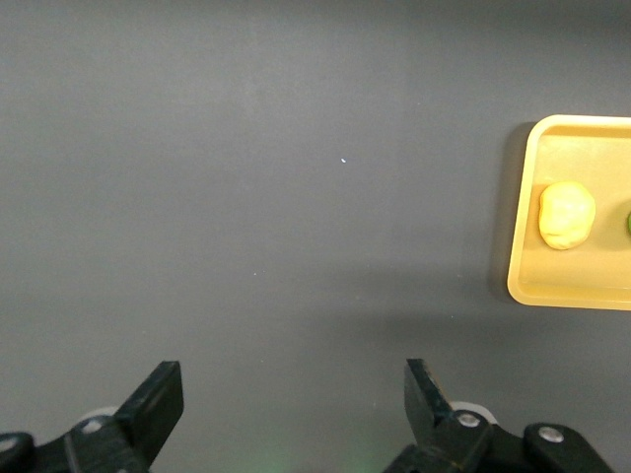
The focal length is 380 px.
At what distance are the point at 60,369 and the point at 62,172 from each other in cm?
32.8

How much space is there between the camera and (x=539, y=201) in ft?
1.747

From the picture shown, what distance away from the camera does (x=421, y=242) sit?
56.6cm

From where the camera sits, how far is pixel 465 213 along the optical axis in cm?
55.5

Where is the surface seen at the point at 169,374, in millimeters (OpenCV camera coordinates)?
(-54, 49, 137)

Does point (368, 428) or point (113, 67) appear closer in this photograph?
point (113, 67)

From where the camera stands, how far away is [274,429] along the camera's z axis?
640 mm

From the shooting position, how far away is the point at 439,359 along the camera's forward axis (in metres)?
0.602

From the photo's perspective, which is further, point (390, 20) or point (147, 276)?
point (147, 276)

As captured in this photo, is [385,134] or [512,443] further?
[385,134]

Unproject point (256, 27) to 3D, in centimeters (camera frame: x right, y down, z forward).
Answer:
(-8.4, -29.1, 51.7)

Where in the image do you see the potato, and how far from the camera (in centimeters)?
(566, 215), 49.7 centimeters

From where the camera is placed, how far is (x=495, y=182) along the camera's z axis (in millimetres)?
544

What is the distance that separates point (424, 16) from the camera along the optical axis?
0.506 m

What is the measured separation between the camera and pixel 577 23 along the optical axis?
0.499 meters

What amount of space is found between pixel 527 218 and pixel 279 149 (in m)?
0.371

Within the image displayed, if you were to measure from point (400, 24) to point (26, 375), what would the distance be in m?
0.807

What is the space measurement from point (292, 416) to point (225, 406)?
11.3 cm
